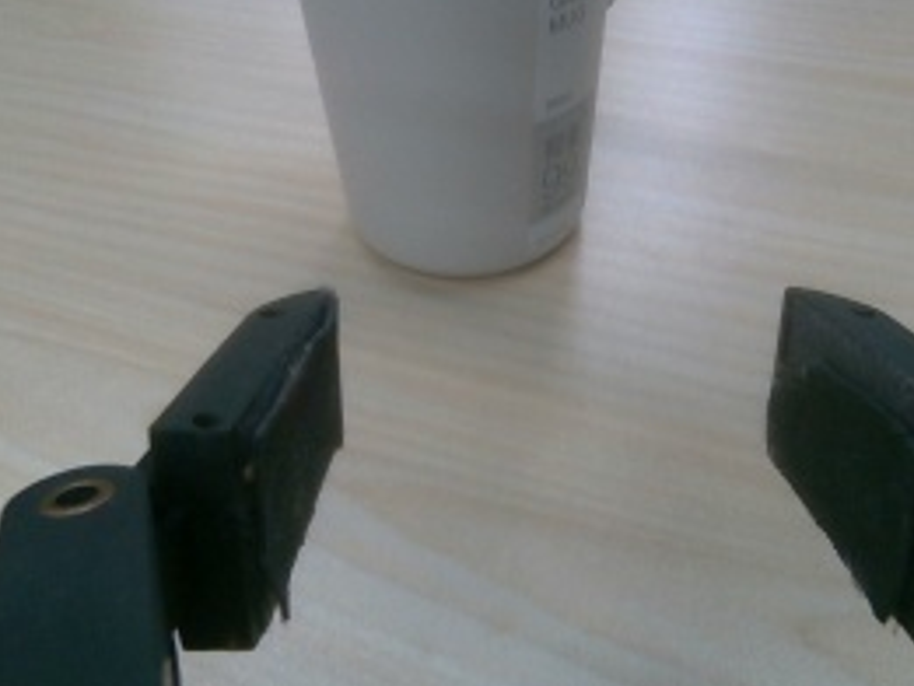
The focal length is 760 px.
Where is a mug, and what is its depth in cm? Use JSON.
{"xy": [457, 64], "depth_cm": 16.3}
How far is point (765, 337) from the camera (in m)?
0.193
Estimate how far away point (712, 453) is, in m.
0.169
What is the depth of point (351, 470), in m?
0.168
